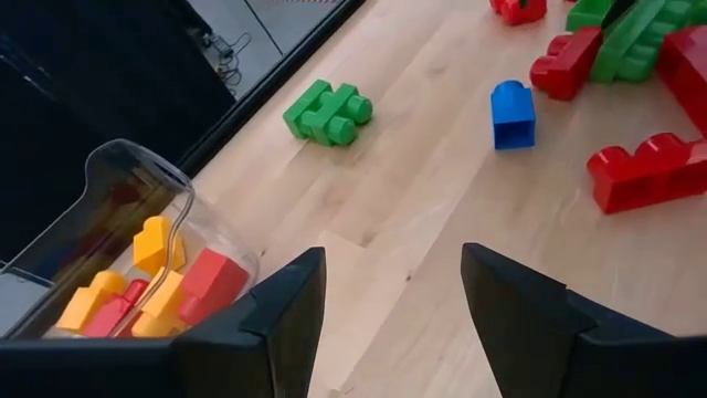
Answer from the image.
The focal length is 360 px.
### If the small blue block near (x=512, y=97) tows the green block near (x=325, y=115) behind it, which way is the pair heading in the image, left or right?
Right.

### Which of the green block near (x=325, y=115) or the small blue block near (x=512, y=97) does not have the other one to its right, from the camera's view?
The small blue block.

